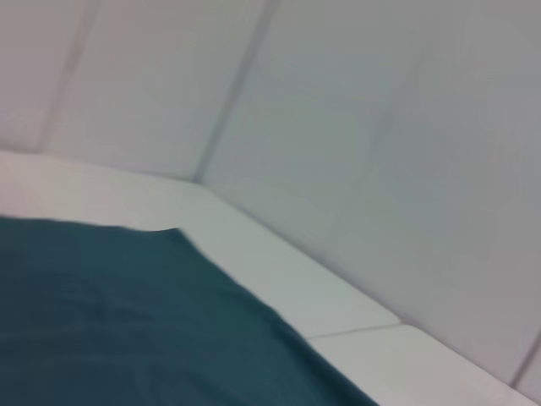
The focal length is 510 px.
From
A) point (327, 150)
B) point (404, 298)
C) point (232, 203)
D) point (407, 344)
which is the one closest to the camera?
point (407, 344)

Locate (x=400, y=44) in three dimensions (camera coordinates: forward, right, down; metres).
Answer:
(0.932, 0.243, -0.291)

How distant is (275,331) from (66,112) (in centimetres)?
56.6

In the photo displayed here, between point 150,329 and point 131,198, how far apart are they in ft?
1.385

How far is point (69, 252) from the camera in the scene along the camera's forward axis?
59.6cm

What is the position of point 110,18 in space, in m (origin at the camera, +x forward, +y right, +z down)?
(0.894, -0.266, -0.324)

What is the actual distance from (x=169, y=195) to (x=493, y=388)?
0.640 metres

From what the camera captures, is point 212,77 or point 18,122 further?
point 212,77

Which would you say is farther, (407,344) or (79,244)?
(407,344)

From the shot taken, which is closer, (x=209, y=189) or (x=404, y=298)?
(x=404, y=298)

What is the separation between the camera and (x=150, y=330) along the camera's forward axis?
50.6cm

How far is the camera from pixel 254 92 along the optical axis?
44.87 inches

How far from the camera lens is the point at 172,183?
3.613 ft

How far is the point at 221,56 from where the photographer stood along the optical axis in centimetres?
110.3

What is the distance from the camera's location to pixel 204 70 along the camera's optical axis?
1085 millimetres

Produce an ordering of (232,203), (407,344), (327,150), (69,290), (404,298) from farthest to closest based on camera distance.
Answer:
(232,203) > (327,150) > (404,298) > (407,344) > (69,290)

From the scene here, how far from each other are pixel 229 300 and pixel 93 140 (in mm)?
494

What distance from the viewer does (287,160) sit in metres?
1.070

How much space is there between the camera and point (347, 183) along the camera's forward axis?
3.206ft

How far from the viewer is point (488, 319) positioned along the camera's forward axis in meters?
0.802

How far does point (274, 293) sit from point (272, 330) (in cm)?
13.0

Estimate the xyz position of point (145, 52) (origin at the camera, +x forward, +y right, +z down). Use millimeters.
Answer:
(971, -223, -288)

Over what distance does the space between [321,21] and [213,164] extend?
0.390m
